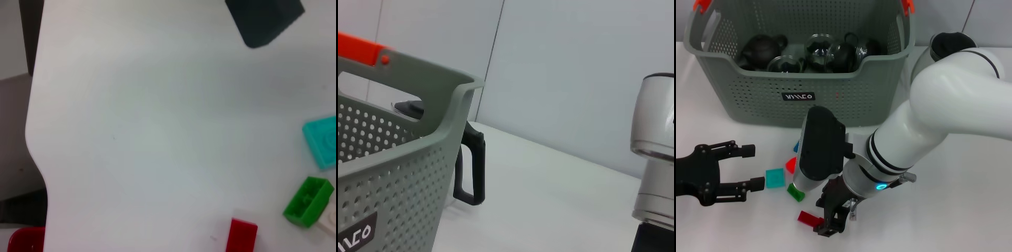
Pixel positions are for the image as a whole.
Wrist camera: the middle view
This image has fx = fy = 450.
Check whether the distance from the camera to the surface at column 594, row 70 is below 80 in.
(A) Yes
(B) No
(A)

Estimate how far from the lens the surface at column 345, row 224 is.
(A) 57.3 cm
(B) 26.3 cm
(B)

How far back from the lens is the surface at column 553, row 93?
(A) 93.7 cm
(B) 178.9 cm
(A)

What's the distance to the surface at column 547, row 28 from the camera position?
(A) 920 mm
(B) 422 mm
(A)

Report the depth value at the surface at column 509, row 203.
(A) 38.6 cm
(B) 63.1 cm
(B)

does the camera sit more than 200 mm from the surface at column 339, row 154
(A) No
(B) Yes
(B)

